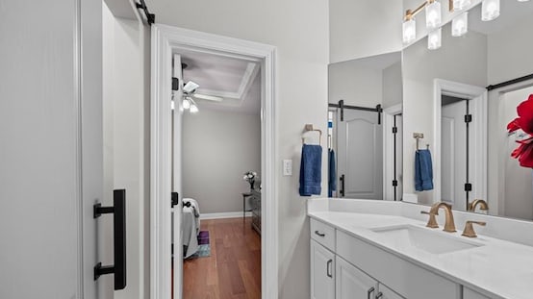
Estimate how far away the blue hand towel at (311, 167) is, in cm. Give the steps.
Edges: (311, 144), (309, 196)
True size ≈ 38.0 cm
Size in pixels = √((311 − 309)² + (196 − 144)²) = 52 px
Focal length ≈ 260 px
Depth = focal length × true size / size in pixels = 260 × 38.0 / 52 = 190.0 cm
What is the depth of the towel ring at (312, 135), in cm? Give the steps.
Edges: (310, 123), (310, 145)
True size ≈ 16.2 cm
Size in pixels = 145 − 123 = 22 px
Depth = focal length × true size / size in pixels = 260 × 16.2 / 22 = 191.5 cm
